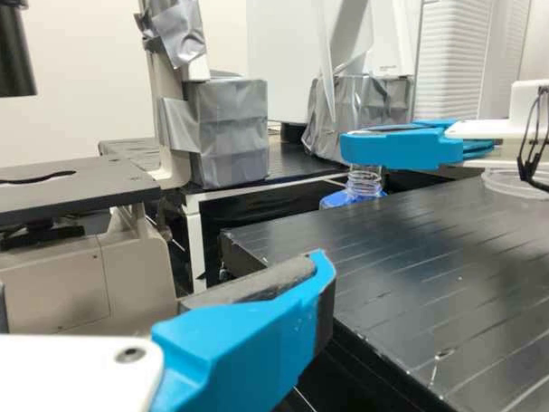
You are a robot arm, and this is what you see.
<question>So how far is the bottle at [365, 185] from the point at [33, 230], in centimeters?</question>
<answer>32.8 centimeters</answer>
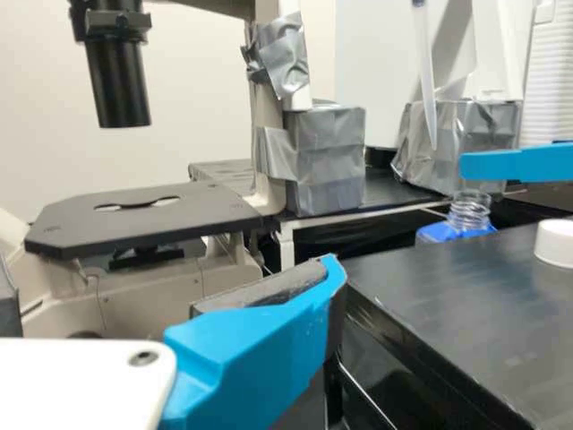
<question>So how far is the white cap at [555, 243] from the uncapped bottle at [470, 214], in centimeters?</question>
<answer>10.4 centimeters</answer>
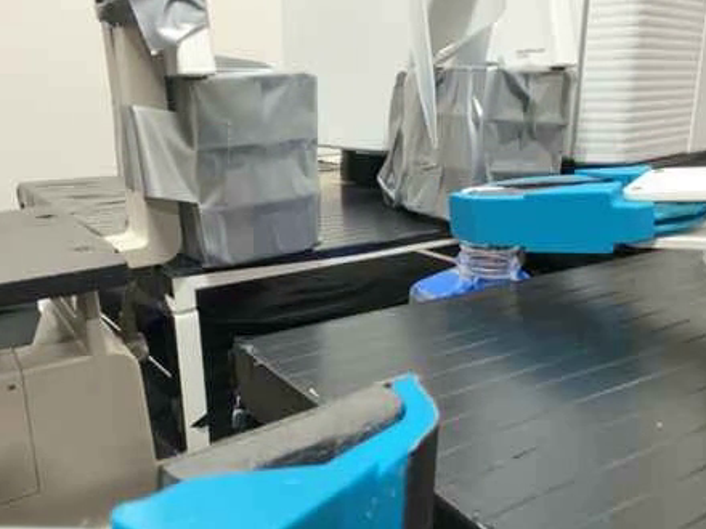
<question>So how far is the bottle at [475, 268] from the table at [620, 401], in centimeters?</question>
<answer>18.0 centimeters</answer>
